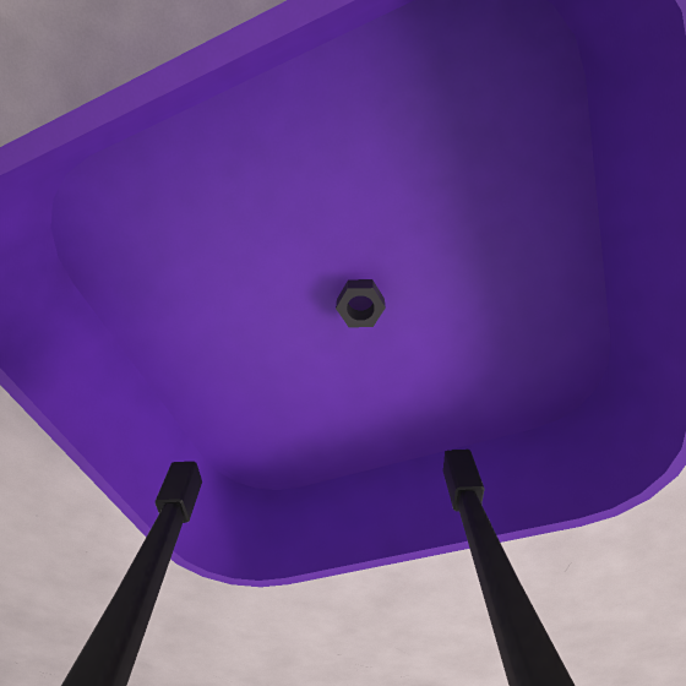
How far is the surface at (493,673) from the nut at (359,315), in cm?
38.2 cm
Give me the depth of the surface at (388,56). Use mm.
154 mm
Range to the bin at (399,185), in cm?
17.6 cm
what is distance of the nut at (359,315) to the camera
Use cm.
20.1 cm
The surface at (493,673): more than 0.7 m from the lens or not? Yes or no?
no
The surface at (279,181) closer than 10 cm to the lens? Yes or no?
no
